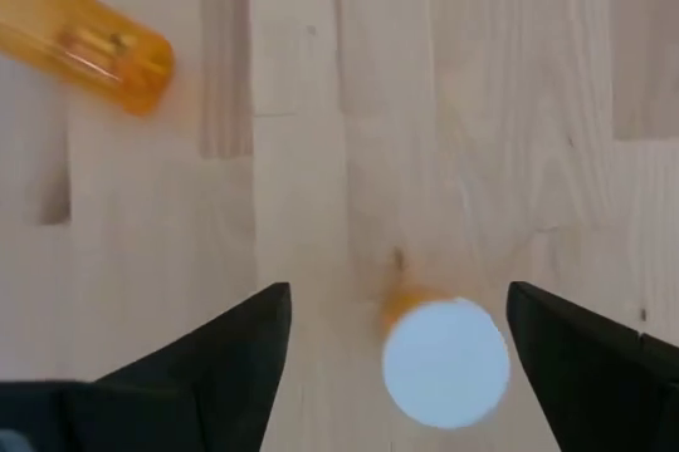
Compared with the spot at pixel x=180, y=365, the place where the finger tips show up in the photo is higher.
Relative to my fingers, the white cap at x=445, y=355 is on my right.
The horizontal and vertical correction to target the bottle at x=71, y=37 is 146 millimetres left and 74 millimetres up.
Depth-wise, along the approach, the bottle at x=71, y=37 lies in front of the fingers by 113 millimetres.
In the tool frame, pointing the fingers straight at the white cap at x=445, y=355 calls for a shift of 20 millimetres right and 36 millimetres down.
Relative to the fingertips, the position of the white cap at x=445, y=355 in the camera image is lower.
